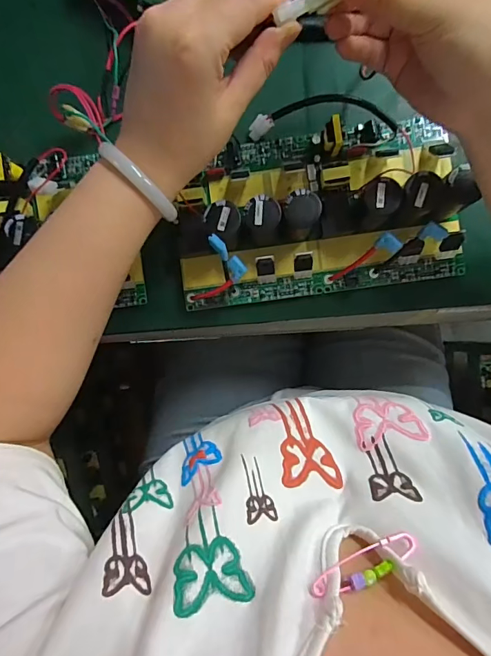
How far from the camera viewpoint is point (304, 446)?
0.26 metres

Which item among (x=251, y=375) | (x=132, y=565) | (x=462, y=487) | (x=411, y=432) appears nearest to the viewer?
(x=132, y=565)

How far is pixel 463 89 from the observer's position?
240 mm

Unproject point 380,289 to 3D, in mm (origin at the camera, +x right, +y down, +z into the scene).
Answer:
(118, -34, 363)

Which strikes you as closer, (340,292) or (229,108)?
(229,108)

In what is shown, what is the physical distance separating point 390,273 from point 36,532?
0.32 metres

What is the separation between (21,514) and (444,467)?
237 millimetres

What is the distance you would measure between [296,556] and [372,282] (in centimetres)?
23.4

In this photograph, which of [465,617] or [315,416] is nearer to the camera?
[465,617]

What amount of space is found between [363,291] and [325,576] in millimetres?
233

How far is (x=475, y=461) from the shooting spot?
0.789ft

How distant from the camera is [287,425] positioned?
0.27 m

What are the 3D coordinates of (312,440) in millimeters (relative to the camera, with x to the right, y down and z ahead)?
(43, 73, 269)

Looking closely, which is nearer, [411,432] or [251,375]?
[411,432]

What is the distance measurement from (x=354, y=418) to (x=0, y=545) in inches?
8.35

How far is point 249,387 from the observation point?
54.3 centimetres

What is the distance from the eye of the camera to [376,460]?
263mm

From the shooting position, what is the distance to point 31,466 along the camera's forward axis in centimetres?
24.2

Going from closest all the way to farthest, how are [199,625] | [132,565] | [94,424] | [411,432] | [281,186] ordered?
1. [199,625]
2. [132,565]
3. [411,432]
4. [281,186]
5. [94,424]

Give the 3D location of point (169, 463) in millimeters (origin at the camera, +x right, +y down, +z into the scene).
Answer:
(-49, 88, 269)

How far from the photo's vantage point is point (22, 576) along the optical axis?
0.19 m

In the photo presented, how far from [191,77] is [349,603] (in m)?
0.27

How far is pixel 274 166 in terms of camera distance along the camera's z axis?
364mm
